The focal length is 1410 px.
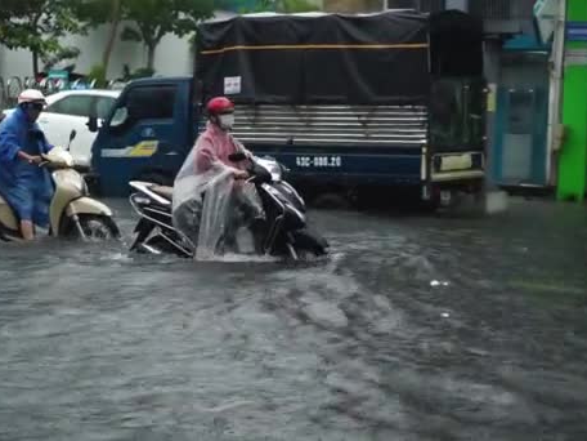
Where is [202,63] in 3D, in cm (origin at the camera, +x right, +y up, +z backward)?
(-131, 226, -2033)

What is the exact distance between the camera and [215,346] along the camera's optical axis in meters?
7.97

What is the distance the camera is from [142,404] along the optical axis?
21.0 ft

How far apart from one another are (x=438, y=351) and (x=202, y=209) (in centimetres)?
446

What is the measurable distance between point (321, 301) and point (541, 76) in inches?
657

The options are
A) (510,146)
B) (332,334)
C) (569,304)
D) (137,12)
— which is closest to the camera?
(332,334)

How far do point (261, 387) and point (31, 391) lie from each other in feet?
3.61

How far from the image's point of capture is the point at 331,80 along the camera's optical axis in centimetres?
1929

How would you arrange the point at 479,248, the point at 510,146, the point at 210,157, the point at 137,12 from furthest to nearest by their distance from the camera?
the point at 137,12, the point at 510,146, the point at 479,248, the point at 210,157

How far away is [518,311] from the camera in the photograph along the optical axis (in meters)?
9.74

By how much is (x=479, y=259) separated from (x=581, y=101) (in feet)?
39.8

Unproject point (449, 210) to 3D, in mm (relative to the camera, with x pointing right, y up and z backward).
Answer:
(2262, 140, -20476)

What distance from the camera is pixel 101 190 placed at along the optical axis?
20244 mm

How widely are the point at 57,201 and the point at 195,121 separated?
21.7 feet

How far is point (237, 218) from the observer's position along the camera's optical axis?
39.9 ft

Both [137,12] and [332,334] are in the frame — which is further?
[137,12]

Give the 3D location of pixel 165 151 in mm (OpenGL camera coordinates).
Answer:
(-1777, 956, -19537)

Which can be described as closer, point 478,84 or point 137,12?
point 478,84

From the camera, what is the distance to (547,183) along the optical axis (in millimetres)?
25086

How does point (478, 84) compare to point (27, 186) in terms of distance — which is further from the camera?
point (478, 84)

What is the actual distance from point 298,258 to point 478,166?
826 cm

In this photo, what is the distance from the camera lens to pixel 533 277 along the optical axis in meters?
11.8

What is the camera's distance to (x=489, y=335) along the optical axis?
8606 mm
